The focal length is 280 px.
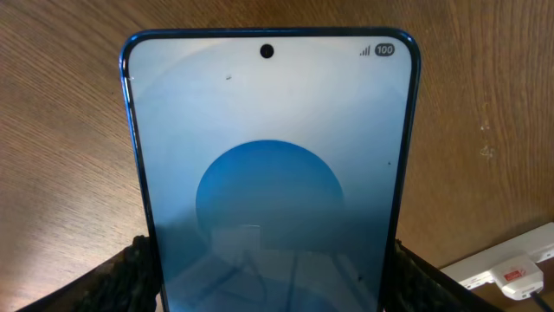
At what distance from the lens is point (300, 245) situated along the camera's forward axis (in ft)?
0.273

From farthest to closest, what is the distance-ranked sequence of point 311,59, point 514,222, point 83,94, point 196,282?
point 514,222 > point 83,94 > point 196,282 > point 311,59

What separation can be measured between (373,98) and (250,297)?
7.1 centimetres

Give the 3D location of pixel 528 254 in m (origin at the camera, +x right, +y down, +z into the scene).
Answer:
(0.329, 0.128, 0.365)

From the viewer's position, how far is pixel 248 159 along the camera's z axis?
0.075 meters

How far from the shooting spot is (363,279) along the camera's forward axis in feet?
0.285

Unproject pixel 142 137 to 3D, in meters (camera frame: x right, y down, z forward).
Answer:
(-0.036, -0.005, 0.074)

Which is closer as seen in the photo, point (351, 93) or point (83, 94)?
point (351, 93)

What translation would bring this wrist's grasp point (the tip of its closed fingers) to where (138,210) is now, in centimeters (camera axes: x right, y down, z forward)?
(-10.7, 0.8, 12.3)

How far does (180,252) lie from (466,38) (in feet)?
0.648

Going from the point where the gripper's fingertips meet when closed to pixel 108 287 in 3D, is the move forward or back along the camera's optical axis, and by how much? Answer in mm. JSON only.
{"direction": "back", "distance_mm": 30}

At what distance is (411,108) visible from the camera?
70 millimetres

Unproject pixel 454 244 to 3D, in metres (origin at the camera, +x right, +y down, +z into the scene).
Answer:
(0.231, 0.115, 0.363)

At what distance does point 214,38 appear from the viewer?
0.066 meters

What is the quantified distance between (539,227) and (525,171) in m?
0.160

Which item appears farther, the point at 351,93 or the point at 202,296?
the point at 202,296

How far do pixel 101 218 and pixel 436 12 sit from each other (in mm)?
268

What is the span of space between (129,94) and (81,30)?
9.4 cm

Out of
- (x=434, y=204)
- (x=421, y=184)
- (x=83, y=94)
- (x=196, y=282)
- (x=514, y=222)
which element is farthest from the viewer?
(x=514, y=222)

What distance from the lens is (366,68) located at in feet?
0.220

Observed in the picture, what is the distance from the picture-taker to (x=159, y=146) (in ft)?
0.246

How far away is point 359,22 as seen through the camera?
0.153 m

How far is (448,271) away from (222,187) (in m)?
0.449

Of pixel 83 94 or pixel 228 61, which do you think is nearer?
pixel 228 61

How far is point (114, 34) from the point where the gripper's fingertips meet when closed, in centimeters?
12.8

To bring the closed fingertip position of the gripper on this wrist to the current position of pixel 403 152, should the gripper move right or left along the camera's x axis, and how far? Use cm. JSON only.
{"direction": "right", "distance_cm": 3.4}

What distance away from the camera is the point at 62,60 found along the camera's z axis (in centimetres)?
13.9
